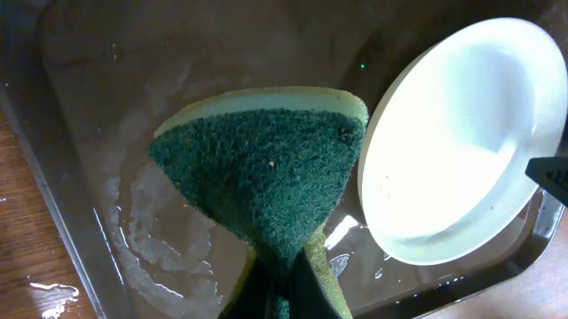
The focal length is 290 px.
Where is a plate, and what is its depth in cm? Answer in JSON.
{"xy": [461, 133], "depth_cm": 22.8}
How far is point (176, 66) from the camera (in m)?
0.151
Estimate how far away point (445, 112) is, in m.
0.214
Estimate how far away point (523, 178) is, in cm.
25.5
